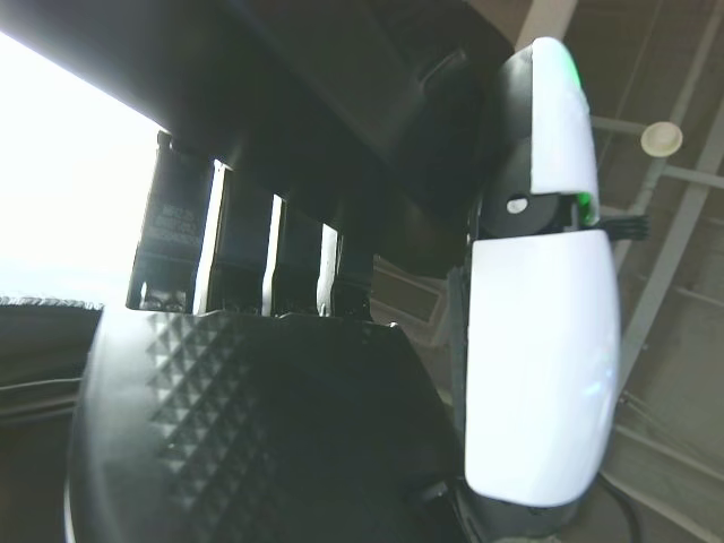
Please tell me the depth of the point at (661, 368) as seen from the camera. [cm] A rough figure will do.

Approximately 186 cm.

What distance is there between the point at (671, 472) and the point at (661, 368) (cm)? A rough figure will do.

Somewhere around 60 cm.

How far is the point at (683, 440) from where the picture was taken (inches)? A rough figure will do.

It's roughly 75 in from the lens.

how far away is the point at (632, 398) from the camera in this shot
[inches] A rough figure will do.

Somewhere near 75 in.

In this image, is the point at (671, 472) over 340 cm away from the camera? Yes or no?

no

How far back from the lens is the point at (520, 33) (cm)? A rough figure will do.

154 cm.

